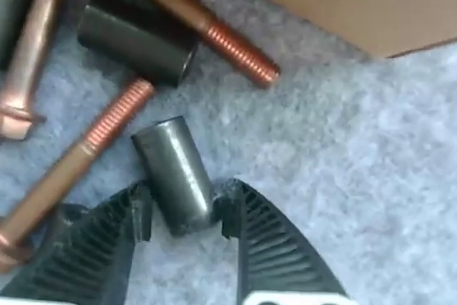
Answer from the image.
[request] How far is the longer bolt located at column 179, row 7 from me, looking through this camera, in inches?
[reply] 4.3 inches
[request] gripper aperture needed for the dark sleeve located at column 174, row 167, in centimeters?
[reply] 1.7 centimeters
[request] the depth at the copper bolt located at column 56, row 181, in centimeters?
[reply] 11.3 centimeters
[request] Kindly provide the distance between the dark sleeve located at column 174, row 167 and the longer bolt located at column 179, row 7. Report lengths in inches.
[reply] 1.8 inches
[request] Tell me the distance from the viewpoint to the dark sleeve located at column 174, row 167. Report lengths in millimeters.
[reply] 108 millimeters
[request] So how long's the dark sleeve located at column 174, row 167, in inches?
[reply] 1.3 inches
